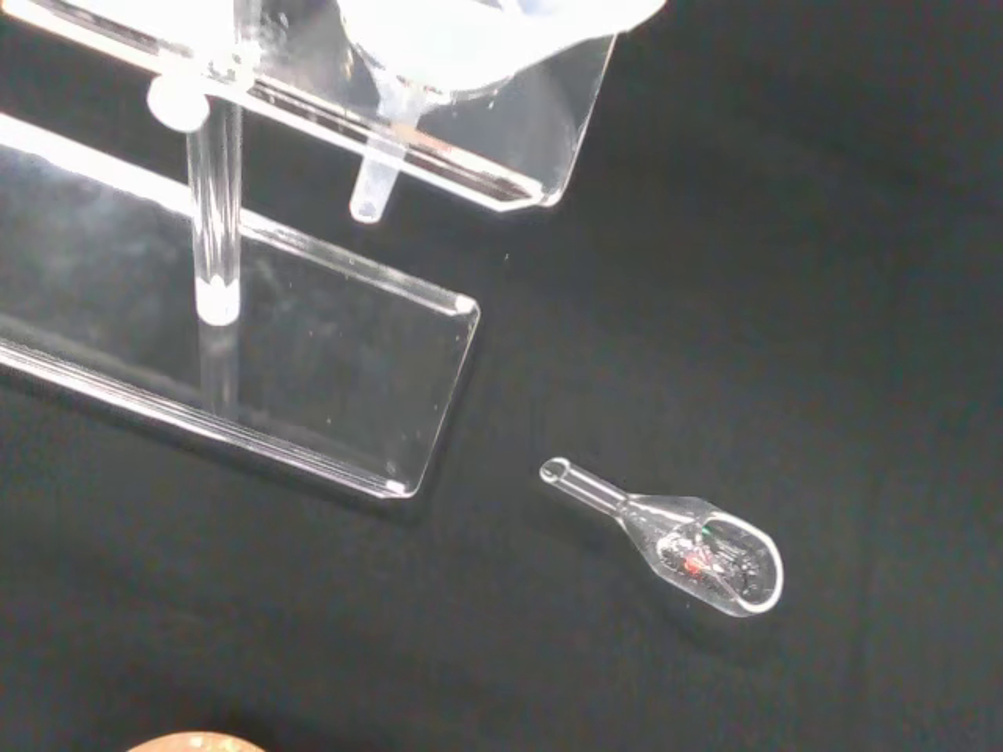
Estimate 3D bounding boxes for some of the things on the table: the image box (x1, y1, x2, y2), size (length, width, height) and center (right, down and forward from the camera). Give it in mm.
- clear glass scoop: [541, 457, 784, 617]; [105, 32, 19]; [66, 63, 391] mm

